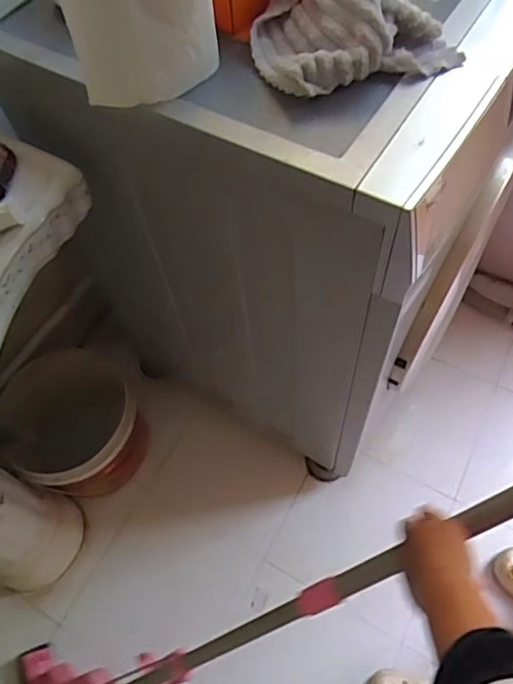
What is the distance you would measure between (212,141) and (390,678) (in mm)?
986

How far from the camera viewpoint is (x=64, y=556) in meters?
1.172

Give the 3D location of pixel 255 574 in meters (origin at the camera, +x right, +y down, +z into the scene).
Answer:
(-0.002, 0.475, 1.137)

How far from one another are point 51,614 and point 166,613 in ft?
0.833

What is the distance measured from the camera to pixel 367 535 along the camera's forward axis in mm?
1144

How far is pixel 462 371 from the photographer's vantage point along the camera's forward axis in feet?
4.256

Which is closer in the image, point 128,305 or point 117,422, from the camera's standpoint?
point 117,422

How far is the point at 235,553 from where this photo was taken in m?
1.153

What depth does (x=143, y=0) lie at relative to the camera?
458 mm

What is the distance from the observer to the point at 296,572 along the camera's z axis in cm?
113.3

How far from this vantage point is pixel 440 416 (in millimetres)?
1242

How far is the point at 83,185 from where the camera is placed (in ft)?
2.023

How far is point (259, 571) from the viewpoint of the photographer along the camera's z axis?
1139 mm

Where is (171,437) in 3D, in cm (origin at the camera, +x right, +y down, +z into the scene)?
(-19.9, 22.4, 128.4)

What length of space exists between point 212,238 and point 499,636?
1.677 ft

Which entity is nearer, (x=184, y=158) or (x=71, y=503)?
(x=184, y=158)

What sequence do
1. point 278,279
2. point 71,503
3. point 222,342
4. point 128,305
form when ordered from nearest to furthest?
1. point 278,279
2. point 222,342
3. point 71,503
4. point 128,305

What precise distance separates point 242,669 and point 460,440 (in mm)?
650

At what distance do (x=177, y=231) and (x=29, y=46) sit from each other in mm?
271

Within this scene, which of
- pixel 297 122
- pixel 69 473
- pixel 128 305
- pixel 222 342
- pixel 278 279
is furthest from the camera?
pixel 128 305

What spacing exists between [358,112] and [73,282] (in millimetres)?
870

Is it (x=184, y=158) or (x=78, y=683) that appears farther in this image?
(x=78, y=683)

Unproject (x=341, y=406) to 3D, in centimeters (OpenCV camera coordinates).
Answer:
(13.4, 10.1, 85.7)
